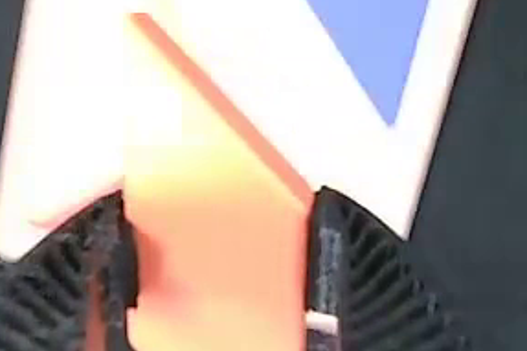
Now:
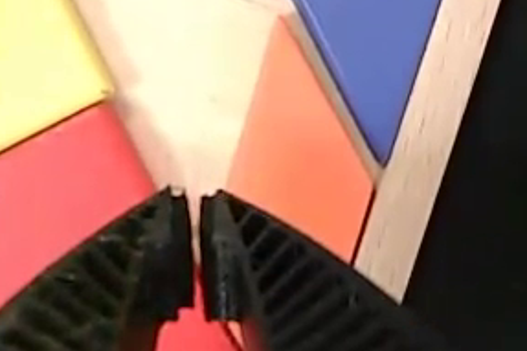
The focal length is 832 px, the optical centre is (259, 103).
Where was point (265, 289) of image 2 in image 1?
on the gripper
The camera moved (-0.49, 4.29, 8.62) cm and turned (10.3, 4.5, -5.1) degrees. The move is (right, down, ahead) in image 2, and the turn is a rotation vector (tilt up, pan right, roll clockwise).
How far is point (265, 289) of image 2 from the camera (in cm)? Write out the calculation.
Same point in image 1: it moves with the camera, so can't triangulate
Depth: about 11.0 cm
